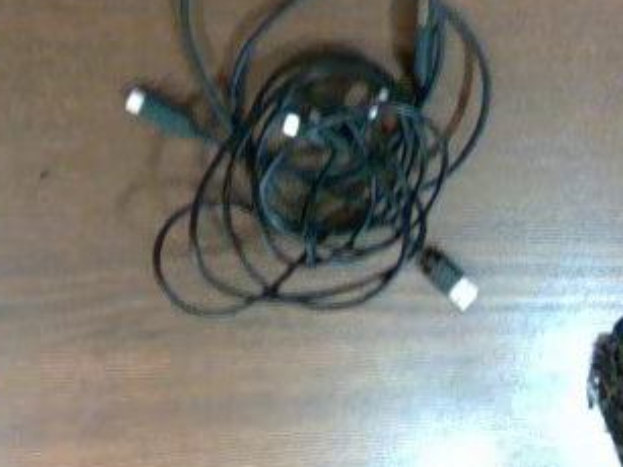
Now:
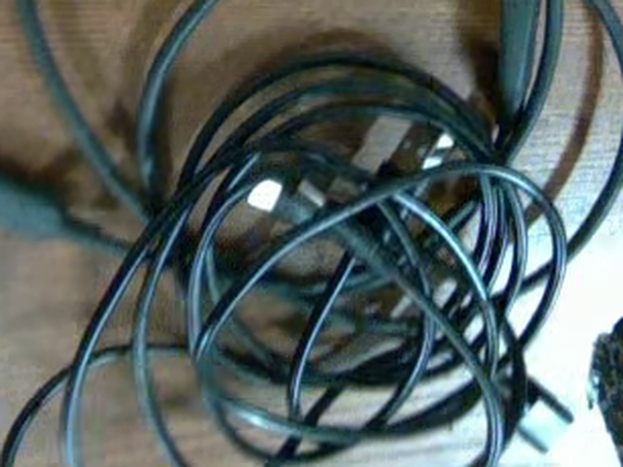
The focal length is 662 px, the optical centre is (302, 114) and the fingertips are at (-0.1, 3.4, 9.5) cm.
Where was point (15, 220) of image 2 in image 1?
[167, 128]
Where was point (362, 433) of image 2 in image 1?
[339, 251]
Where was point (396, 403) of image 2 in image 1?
[356, 236]
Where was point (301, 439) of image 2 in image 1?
[308, 254]
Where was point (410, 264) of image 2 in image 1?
[365, 167]
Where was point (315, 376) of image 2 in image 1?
[317, 223]
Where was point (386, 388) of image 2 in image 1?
[351, 230]
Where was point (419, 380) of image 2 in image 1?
[368, 227]
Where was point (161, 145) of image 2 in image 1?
[241, 93]
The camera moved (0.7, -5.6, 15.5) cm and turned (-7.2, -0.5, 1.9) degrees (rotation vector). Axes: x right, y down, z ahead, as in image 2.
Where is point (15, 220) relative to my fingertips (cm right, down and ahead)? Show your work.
In image 1: (167, 128)
Lens distortion: small
Without the rotation = (167, 128) rotated by (7.2, 0.5, -1.9) degrees = (172, 49)
Parallax in y = 49 − 220 = -171 px
Pixels from centre = 49 − 114 = -65 px
Depth = (focal length × move down − pixels from centre × move ahead) / parallax = (662 × (-5.6) − (-65) × 15.5) / (-171) = (-3707.2 − (-1007.5)) / (-171) = -2699.7 / (-171) = 15.8 cm
Right of the camera = (x − centre x) × depth / focal length = (15 − 302) × 15.8 / 662 = -6.8 cm
Down from the camera = (y − centre y) × depth / focal length = (220 − 114) × 15.8 / 662 = 2.5 cm
Offset = (right, down, depth) − fingertips = (-6.8, 2.5, 15.8) − (-0.1, 3.4, 9.5) = (-6.7, -0.9, 6.3) cm
Between the fingers? no
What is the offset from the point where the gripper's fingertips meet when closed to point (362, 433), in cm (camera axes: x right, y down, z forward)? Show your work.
In image 1: (339, 251)
Lens distortion: small
Without the rotation = (339, 251) rotated by (7.2, 0.5, -1.9) degrees = (347, 165)
Parallax in y = 165 − 433 = -268 px
Pixels from centre = 165 − 114 = 51 px
Depth = (focal length × move down − pixels from centre × move ahead) / parallax = (662 × (-5.6) − 51 × 15.5) / (-268) = (-3707.2 − 790.5) / (-268) = -4497.7 / (-268) = 16.8 cm
Right of the camera = (x − centre x) × depth / focal length = (362 − 302) × 16.8 / 662 = 1.5 cm
Down from the camera = (y − centre y) × depth / focal length = (433 − 114) × 16.8 / 662 = 8.1 cm
Offset = (right, down, depth) − fingertips = (1.5, 8.1, 16.8) − (-0.1, 3.4, 9.5) = (1.6, 4.7, 7.3) cm
Between the fingers? no
